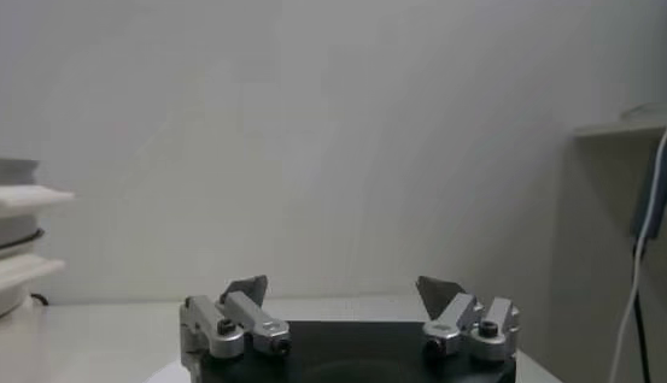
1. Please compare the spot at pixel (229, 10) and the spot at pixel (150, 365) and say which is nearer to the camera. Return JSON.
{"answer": "spot at pixel (150, 365)"}
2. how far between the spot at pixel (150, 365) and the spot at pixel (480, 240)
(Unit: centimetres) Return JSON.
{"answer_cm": 53.3}
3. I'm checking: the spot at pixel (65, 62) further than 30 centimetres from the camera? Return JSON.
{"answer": true}
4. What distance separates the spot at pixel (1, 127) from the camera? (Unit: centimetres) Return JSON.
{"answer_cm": 59.2}
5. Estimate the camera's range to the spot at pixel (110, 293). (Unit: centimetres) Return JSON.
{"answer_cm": 61.3}
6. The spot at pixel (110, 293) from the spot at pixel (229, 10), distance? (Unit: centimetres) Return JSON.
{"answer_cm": 48.2}
